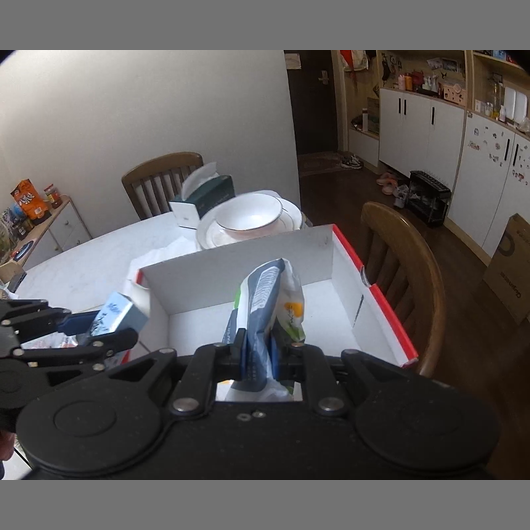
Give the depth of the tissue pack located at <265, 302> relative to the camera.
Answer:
About 13.5 cm.
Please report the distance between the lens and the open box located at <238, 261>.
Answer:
About 33.6 cm.
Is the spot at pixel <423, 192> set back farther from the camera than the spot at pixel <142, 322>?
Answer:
Yes.
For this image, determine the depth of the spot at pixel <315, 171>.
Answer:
About 241.9 cm.
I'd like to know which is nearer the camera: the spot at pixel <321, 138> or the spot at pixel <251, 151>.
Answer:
The spot at pixel <251, 151>.
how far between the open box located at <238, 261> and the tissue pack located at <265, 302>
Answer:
About 20.6 cm.
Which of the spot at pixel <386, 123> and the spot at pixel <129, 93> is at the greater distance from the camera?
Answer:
The spot at pixel <386, 123>.
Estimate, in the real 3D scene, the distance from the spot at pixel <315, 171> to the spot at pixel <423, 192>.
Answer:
About 117.6 cm.
